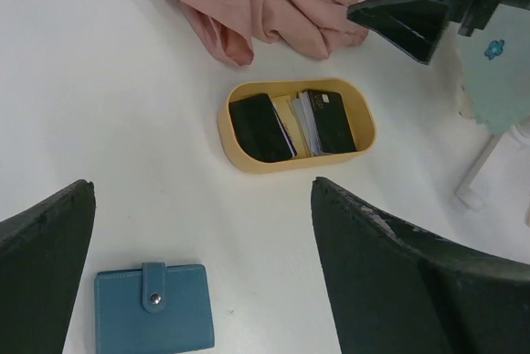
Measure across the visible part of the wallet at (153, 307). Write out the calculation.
Physical size ≈ 10.3 cm
Edges: (95, 309), (210, 307)
Apparent size = √((210 − 95)² + (309 − 307)²) = 115 px
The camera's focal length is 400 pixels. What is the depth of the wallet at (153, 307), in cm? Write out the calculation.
Distance = focal length × physical size ÷ apparent size = 400 × 10.3 ÷ 115 = 35.8 cm
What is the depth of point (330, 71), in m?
0.551
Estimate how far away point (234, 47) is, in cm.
48.0
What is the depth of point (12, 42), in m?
0.437
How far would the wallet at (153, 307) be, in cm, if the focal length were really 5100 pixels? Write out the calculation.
Distance = focal length × physical size ÷ apparent size = 5100 × 10.3 ÷ 115 = 456.8 cm
